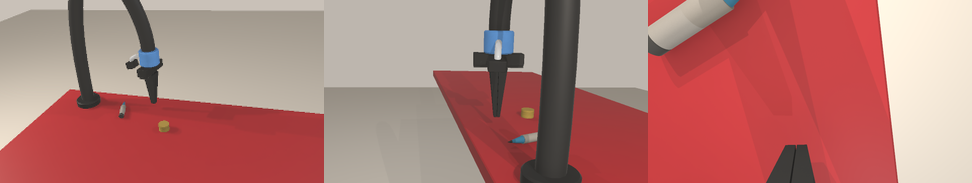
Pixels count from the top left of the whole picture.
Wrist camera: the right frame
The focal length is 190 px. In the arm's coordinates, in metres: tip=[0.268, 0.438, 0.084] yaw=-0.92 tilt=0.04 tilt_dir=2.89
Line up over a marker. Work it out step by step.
Marker: at (685, 23)
Where the gripper would land: (799, 136)
Error right in the image ≈ -0.067 m
Error up in the image ≈ 0.090 m
Image right, in the arm's axes = (cos(yaw), sin(yaw)) = (cos(-0.92), sin(-0.92)) = (0.606, -0.796)
Image up, in the arm's axes = (-sin(yaw), cos(yaw)) = (0.796, 0.606)
Move = error right · image right + error up · image up = -0.067 · (0.606, -0.796) + 0.090 · (0.796, 0.606) = (0.031, 0.108) m
Goal = tip + move = (0.268, 0.438) + (0.031, 0.108) = (0.299, 0.546) m
Length of the move = √(0.031² + 0.108²) = 0.112 m
Lined up before the move (within 0.02 m)? 0.112 ≥ 0.02, so no
